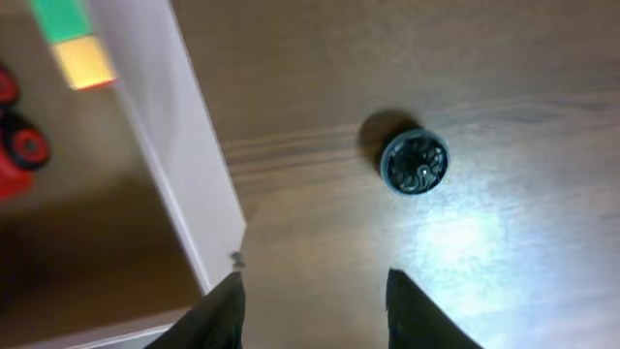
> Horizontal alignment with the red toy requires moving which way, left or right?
left
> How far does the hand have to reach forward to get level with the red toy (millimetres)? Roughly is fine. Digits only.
131
